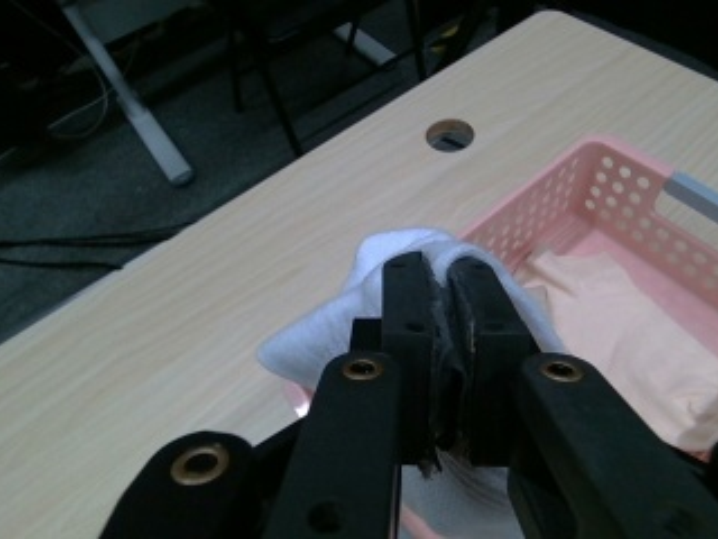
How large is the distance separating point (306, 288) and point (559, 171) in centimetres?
22.6

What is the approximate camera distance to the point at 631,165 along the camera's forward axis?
0.343 metres

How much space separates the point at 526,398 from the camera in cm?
6.9

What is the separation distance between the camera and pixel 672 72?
0.503 m

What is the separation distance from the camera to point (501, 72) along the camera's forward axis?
543 millimetres

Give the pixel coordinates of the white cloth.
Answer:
(373, 275)

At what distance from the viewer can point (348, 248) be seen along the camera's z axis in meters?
0.439

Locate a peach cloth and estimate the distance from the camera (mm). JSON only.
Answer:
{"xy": [624, 326], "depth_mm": 351}

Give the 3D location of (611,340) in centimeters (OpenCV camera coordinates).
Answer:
(18.7, 5.2, 34.7)

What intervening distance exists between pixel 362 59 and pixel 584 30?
120.7 cm

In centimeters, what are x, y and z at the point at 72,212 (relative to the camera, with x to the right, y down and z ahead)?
(-83.6, -16.8, 148.4)

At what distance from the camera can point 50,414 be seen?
0.395 meters

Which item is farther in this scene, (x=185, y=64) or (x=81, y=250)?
(x=185, y=64)

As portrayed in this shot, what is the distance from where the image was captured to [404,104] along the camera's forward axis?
0.538m

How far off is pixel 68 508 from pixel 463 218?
37.6 cm

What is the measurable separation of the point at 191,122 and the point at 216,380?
56.36 inches

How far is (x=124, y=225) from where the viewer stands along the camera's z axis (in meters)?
1.424

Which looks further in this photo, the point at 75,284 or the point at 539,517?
the point at 75,284
